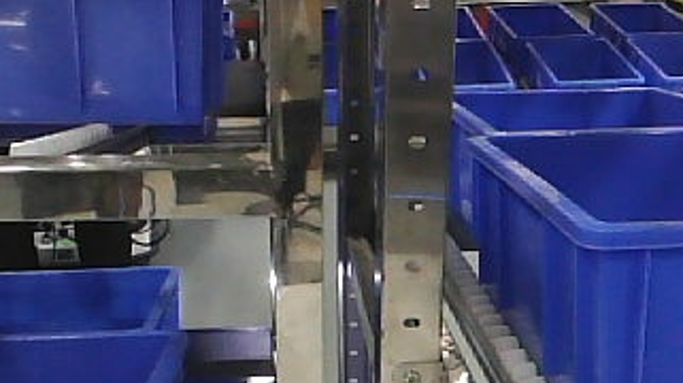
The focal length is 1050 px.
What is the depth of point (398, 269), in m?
0.812
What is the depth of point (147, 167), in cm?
74.1
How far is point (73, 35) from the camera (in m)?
1.104
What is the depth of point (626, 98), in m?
1.618
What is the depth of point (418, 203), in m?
0.788
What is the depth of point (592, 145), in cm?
113.3
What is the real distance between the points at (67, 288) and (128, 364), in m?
0.460
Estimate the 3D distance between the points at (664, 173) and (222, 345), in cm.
74.1
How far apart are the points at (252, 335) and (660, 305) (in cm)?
95.7
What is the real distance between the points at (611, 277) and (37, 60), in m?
0.692
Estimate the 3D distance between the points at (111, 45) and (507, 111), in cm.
68.7
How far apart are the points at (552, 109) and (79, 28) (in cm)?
76.6
